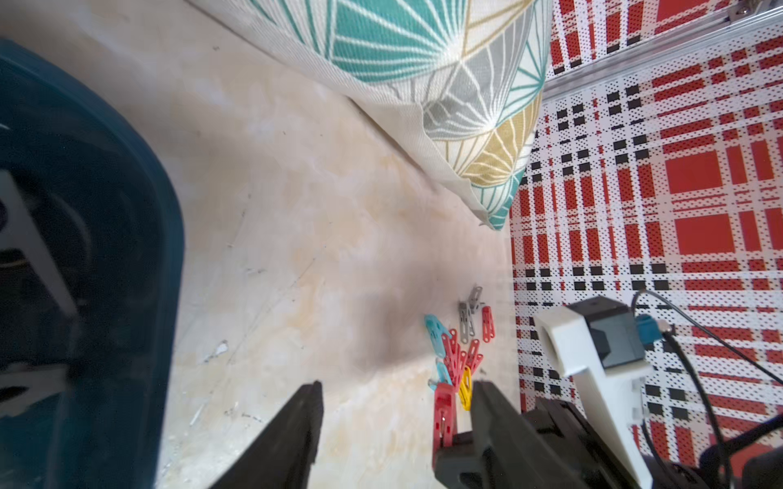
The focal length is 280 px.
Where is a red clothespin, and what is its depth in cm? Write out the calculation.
Pixel: (487, 320)
Edge pixels: (488, 306), (489, 341)
Size in pixels = √((489 - 488)² + (341 - 306)²) = 35 px
Actual size ≈ 5.8 cm
Depth = focal length · actual size / size in pixels = 280 · 5.8 / 35 = 46.4 cm
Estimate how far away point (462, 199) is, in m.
0.302
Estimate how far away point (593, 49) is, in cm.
59.8
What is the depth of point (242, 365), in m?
0.169
